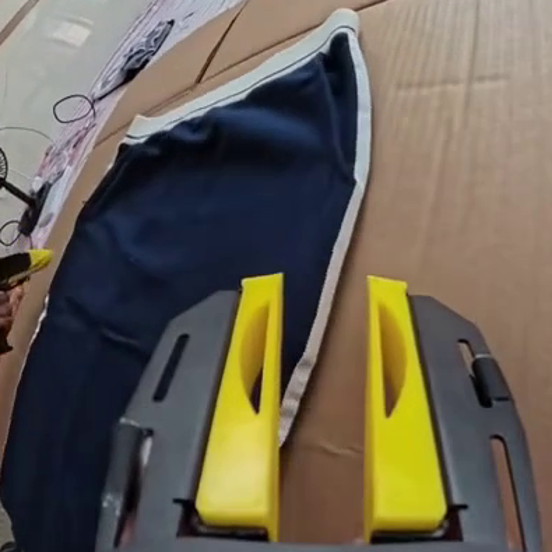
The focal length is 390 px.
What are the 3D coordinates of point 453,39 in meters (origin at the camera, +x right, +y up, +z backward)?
(0.150, 0.209, -0.285)

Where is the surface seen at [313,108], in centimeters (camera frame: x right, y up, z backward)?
(3.3, 15.7, -34.8)

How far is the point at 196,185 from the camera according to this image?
467mm

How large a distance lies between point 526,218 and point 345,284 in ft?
0.40

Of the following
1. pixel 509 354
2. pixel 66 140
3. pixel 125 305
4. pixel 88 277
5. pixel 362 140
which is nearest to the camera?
pixel 509 354

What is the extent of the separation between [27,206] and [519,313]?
168.3 centimetres

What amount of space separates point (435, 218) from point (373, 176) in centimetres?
7.0

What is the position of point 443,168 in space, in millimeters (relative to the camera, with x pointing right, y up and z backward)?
(112, 73, -243)

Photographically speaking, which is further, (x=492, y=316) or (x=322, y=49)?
(x=322, y=49)

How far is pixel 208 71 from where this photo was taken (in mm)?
662

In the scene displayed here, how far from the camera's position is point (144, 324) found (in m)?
0.42

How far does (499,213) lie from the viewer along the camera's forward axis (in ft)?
0.66

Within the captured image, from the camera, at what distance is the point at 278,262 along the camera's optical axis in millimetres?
303

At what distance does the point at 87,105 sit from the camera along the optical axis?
1561 mm

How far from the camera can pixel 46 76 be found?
1588mm

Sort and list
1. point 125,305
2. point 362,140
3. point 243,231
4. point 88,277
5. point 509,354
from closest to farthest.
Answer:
point 509,354
point 362,140
point 243,231
point 125,305
point 88,277

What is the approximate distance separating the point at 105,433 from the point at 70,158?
124.1 cm

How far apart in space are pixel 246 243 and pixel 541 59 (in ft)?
0.93

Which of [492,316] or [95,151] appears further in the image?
[95,151]

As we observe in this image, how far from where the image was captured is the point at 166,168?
1.809 ft

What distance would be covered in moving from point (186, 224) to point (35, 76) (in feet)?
5.84

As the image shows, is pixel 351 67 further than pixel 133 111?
No

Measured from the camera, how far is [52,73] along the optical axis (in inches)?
63.23
